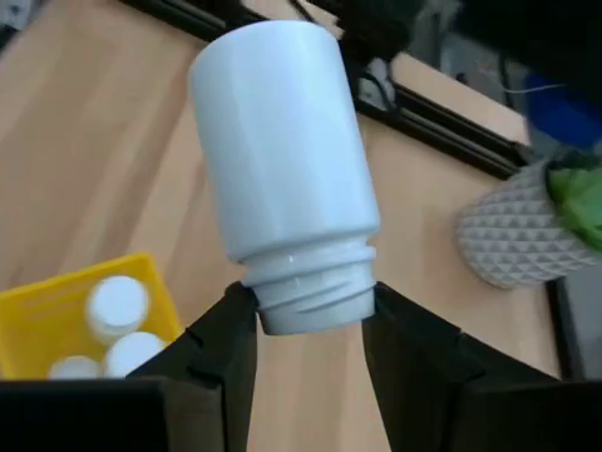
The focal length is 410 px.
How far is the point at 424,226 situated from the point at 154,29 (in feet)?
1.360

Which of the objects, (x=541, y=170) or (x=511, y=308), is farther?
(x=511, y=308)

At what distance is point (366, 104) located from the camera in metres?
0.563

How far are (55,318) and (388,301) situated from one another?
0.287 m

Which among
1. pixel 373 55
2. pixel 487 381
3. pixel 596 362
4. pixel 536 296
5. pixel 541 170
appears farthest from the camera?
pixel 596 362

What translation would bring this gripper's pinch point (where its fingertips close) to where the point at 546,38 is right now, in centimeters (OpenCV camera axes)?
(8.9, -8.9, 4.9)

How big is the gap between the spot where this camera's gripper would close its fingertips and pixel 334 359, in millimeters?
307

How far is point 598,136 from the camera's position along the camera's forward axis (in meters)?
2.646

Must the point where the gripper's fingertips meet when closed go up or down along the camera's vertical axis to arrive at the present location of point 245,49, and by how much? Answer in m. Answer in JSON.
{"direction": "up", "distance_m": 0.054}

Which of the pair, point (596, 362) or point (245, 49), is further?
point (596, 362)

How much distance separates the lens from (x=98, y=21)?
0.446 metres

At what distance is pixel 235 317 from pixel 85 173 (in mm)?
346

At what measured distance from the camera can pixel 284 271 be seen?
0.089 metres

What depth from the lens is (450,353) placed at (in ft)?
0.221

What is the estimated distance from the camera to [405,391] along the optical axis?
0.078 m

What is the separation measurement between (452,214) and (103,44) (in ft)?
1.580

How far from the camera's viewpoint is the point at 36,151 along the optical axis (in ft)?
1.152

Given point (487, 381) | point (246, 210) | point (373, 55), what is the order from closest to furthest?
point (487, 381)
point (246, 210)
point (373, 55)

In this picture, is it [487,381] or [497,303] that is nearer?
[487,381]

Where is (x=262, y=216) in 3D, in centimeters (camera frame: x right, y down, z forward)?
(-0.8, -0.2, 8.8)

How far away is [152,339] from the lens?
0.265m

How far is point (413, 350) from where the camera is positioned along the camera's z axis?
0.075 meters

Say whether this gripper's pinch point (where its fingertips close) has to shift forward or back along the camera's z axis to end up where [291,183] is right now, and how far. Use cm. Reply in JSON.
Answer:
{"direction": "back", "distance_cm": 2.2}

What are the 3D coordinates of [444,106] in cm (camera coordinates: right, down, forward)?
(22.6, -19.0, 66.4)

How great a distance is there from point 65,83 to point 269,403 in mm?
370

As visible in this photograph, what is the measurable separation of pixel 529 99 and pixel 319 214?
3135 millimetres

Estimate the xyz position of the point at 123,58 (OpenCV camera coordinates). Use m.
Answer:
(-0.199, -0.188, 0.439)
